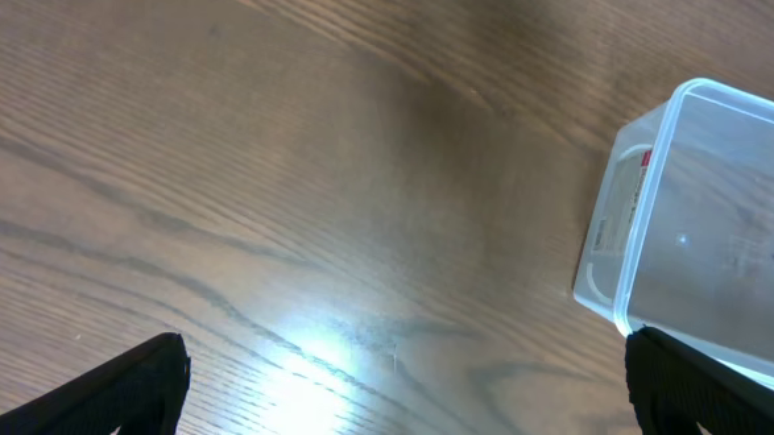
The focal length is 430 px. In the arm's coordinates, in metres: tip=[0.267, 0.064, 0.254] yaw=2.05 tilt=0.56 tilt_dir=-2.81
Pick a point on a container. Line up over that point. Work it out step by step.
Container: pixel (710, 264)
Going straight down, the gripper lands at: (389, 270)
Error right in the image ≈ 0.289 m
Error up in the image ≈ 0.007 m
Image right, in the arm's axes = (cos(yaw), sin(yaw)) = (cos(2.05), sin(2.05)) = (-0.461, 0.887)
Image up, in the arm's axes = (-sin(yaw), cos(yaw)) = (-0.887, -0.461)
Move = error right × image right + error up × image up = 0.289 × (-0.461, 0.887) + 0.007 × (-0.887, -0.461) = (-0.139, 0.253) m
Target = tip + move = (0.267, 0.064) + (-0.139, 0.253) = (0.128, 0.317) m
Distance to move = √((-0.139)² + 0.253²) = 0.289 m
Lined up to begin with (within 0.02 m)? 0.289 ≥ 0.02, so no
